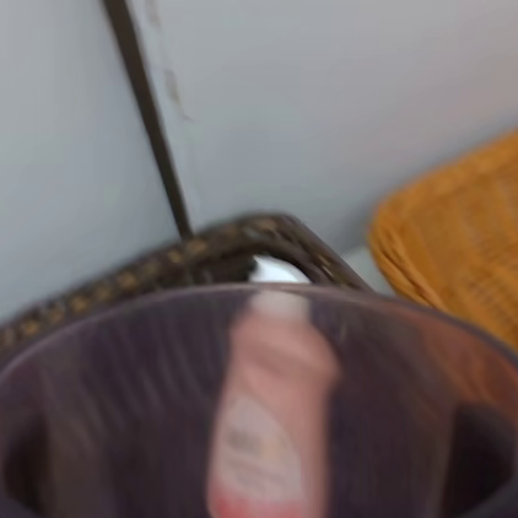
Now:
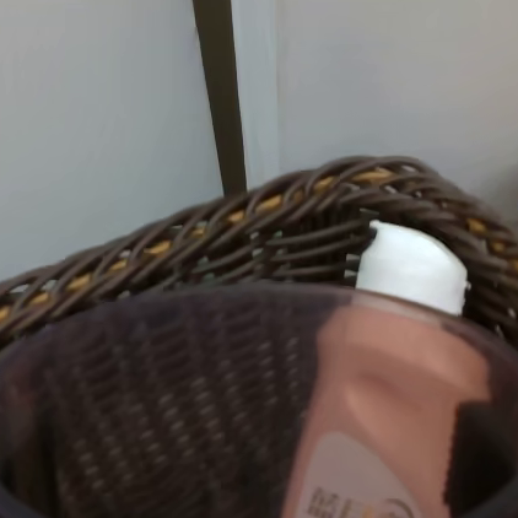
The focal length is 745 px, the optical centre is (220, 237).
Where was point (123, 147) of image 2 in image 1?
[130, 204]
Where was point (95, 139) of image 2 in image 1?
[110, 201]
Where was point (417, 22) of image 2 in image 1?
[340, 104]
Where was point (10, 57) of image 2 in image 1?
[51, 160]
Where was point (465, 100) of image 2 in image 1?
[386, 149]
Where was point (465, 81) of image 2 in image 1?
[384, 137]
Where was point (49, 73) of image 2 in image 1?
[77, 165]
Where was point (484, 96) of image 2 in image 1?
[400, 145]
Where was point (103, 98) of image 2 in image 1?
[115, 176]
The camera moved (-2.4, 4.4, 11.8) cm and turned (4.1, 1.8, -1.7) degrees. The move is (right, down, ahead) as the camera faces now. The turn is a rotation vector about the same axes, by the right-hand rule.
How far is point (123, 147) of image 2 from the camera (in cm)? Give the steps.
Same point in image 1: (130, 204)
Lens distortion: small
With the camera's turn undone = (130, 204) rotated by (-4.1, -1.8, 1.7) degrees = (106, 254)
Disparity in y = 254 − 147 = 107 px
Pixels from centre = 254 − 237 = 17 px
Depth = (focal length × move down − pixels from centre × move ahead) ÷ disparity = (745 × 4.4 − 17 × 11.8) ÷ 107 = (3278 − 200.6) ÷ 107 = 3077.4 ÷ 107 = 28.8 cm
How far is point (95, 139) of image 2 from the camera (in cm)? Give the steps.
Same point in image 1: (110, 201)
Lens distortion: small
With the camera's turn undone = (110, 201) rotated by (-4.1, -1.8, 1.7) degrees = (86, 251)
Disparity in y = 251 − 139 = 112 px
Pixels from centre = 251 − 237 = 14 px
Depth = (focal length × move down − pixels from centre × move ahead) ÷ disparity = (745 × 4.4 − 14 × 11.8) ÷ 112 = (3278 − 165.2) ÷ 112 = 3112.8 ÷ 112 = 27.8 cm
